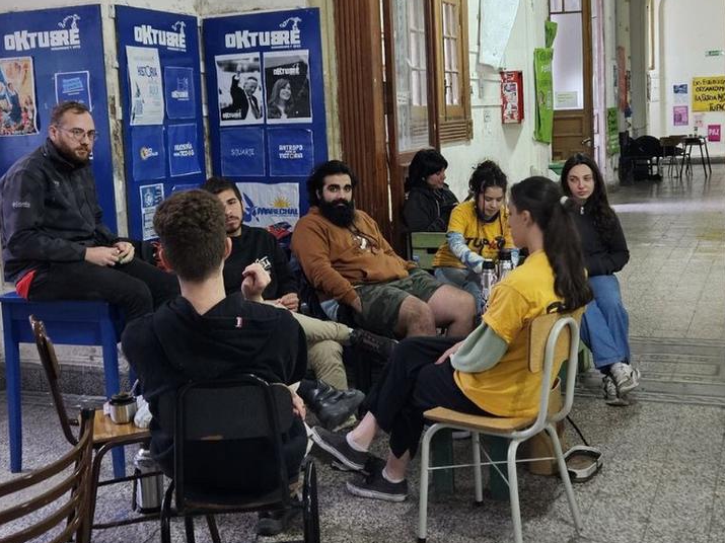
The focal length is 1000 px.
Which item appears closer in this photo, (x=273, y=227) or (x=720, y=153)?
(x=273, y=227)

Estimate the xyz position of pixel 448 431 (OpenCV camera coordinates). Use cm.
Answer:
(30, 56, 351)

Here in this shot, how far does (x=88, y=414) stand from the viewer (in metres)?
2.25

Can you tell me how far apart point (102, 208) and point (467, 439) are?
2.08 metres

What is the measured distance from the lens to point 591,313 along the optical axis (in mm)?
4765

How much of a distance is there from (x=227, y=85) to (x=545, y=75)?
15.6 ft

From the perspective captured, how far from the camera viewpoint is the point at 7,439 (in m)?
4.62

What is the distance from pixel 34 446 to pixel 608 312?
2.71 meters

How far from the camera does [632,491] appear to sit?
3.58 metres

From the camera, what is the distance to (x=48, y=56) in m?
4.89

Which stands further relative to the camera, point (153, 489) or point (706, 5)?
point (706, 5)

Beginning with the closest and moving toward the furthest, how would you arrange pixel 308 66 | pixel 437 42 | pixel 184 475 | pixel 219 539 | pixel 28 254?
1. pixel 184 475
2. pixel 219 539
3. pixel 28 254
4. pixel 308 66
5. pixel 437 42

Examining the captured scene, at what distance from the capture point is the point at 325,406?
419 centimetres

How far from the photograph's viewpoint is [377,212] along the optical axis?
5282mm

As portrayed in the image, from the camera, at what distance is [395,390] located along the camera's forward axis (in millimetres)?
3448

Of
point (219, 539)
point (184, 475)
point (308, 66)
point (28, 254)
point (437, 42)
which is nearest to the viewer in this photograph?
point (184, 475)

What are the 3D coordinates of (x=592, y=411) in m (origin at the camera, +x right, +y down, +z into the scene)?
(1.06, 0.65, 4.56)

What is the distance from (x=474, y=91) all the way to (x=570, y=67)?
19.9ft

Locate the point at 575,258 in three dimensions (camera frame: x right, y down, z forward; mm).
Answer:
(680, -40, 3169)

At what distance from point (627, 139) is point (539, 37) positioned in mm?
8030

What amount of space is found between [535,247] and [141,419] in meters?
1.35

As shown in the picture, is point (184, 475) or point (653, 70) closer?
point (184, 475)

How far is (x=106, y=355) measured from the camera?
13.6 ft
